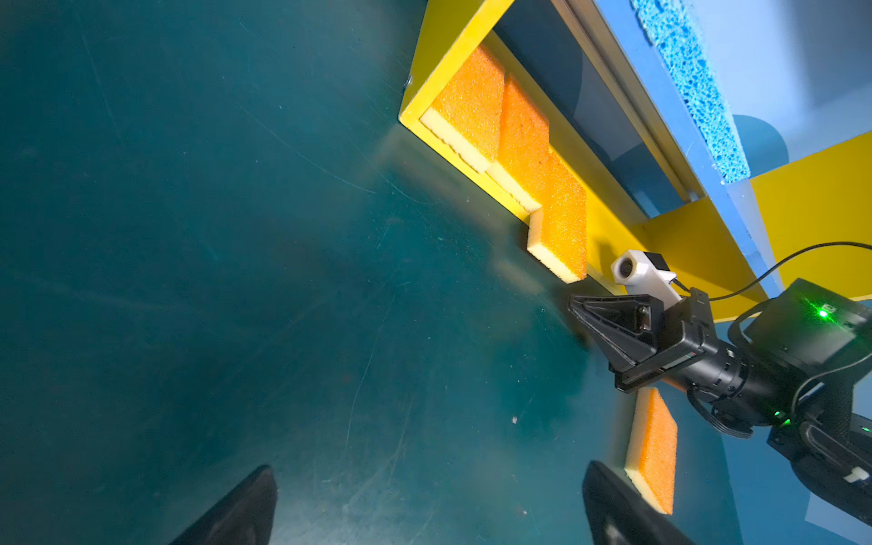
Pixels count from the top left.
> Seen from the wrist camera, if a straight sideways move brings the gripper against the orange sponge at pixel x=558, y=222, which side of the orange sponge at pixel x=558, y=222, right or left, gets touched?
left
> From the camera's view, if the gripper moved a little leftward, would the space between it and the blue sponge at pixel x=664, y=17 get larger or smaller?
larger
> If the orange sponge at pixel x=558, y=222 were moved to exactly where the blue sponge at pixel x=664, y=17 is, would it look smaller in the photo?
no
